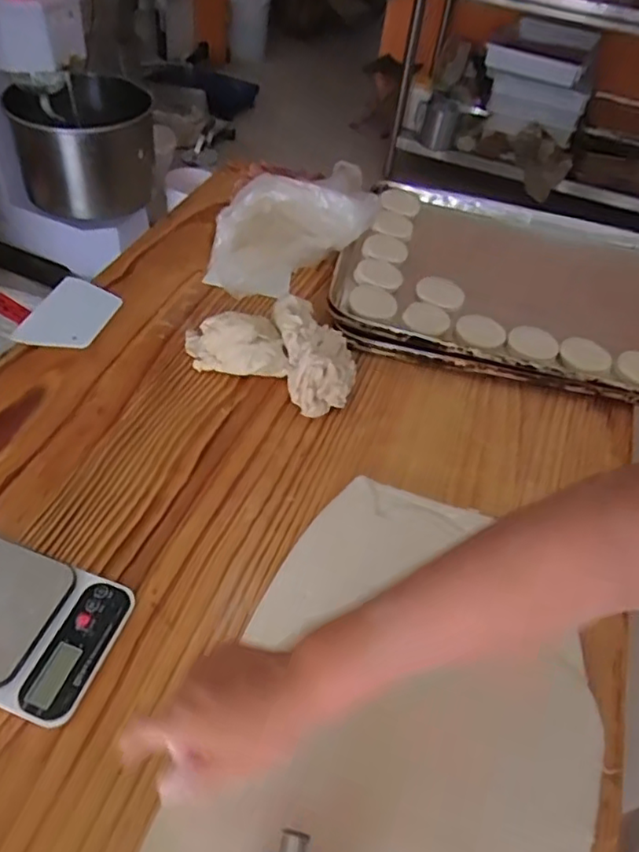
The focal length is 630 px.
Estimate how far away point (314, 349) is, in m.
0.77
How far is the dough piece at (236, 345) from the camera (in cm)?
81.0
